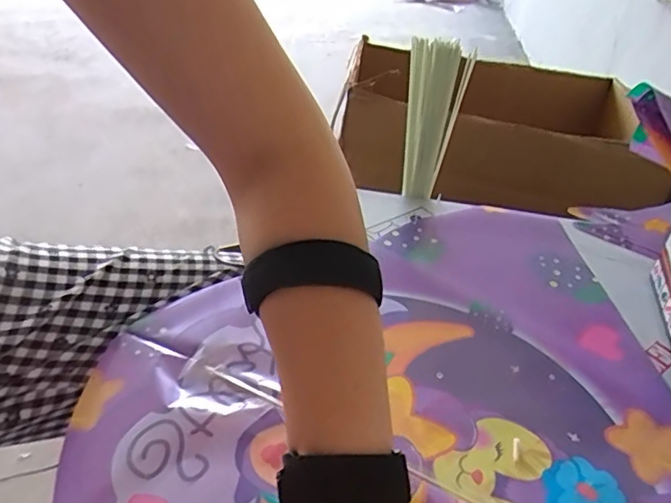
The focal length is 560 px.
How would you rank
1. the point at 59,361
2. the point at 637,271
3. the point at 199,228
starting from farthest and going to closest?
1. the point at 199,228
2. the point at 637,271
3. the point at 59,361

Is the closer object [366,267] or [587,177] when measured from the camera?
[366,267]

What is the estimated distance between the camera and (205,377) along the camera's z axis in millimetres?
429

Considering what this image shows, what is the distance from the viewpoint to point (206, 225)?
1408 millimetres

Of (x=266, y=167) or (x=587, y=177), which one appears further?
(x=587, y=177)

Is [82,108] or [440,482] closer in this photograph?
[440,482]

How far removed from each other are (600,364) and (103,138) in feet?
5.236

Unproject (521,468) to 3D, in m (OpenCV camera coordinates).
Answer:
(0.130, 0.151, 0.392)

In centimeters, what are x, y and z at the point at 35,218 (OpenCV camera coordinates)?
(-76.8, -8.6, 144.3)

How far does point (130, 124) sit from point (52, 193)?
1.219ft

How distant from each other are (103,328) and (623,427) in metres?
0.422

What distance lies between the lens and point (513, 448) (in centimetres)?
40.2

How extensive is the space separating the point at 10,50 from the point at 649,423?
250.6 cm

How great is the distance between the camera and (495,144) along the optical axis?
3.616 ft

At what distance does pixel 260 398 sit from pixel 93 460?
11.7 cm

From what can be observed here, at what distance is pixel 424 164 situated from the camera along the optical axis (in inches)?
25.45

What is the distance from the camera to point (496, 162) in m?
1.112

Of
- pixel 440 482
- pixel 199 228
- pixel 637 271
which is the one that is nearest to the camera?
pixel 440 482

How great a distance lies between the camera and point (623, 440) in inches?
16.53

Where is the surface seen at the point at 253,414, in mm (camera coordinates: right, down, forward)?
(-59, 117, 403)

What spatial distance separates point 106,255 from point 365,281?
1.014 ft

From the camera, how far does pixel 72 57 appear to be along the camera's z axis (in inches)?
88.22

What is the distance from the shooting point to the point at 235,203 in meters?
0.310
